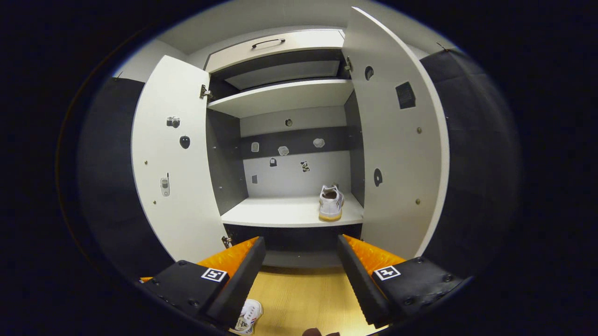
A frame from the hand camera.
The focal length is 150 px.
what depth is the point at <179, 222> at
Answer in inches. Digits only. 10.1
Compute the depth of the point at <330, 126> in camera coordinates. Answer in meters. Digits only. 0.639
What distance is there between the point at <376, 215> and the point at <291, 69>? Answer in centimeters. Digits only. 64.5
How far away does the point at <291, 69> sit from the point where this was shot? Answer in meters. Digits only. 0.475
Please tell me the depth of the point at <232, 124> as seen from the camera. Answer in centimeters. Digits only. 59.6
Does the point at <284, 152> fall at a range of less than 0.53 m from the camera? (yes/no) No
